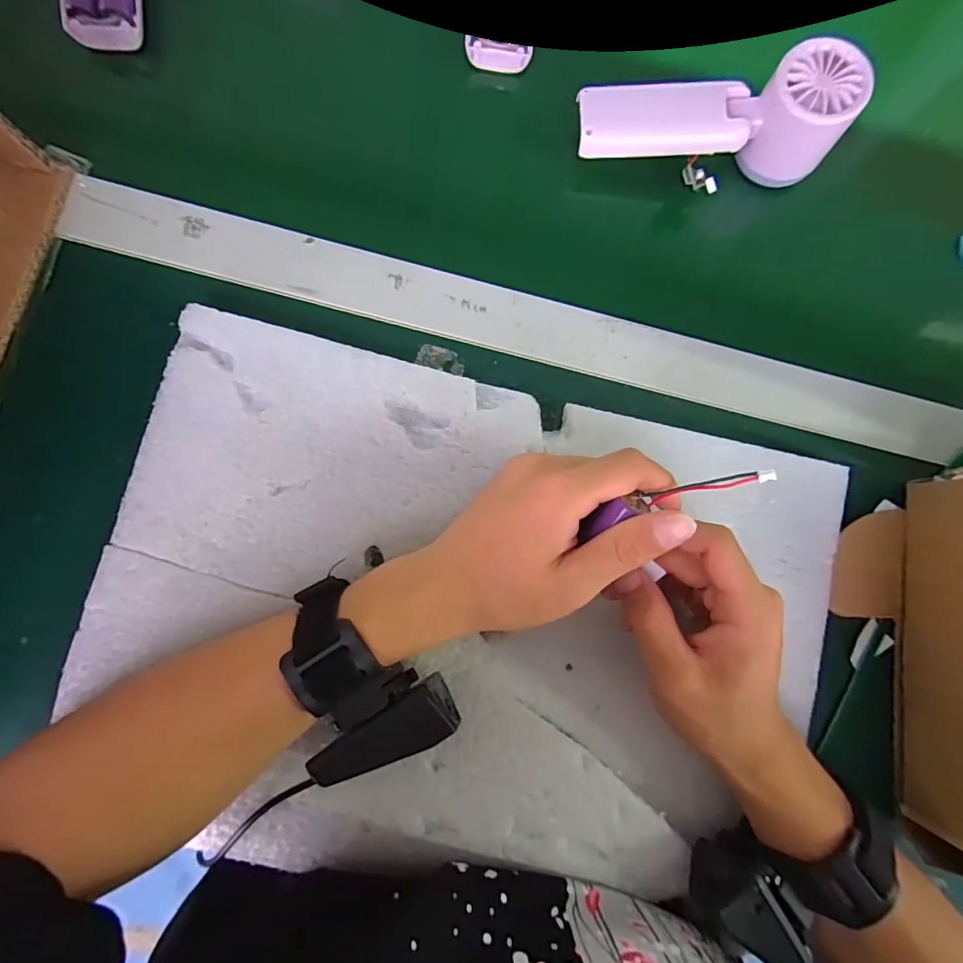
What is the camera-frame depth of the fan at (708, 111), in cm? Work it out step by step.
Edges: (577, 151), (875, 87)
Actual span across the view ≈ 18.7 cm
Span in pixels = √((875 - 577)² + (151 - 87)²) = 305 px
Focal length ≈ 480 px
Distance = focal length · actual span / span in pixels = 480 · 18.7 / 305 = 29.4 cm
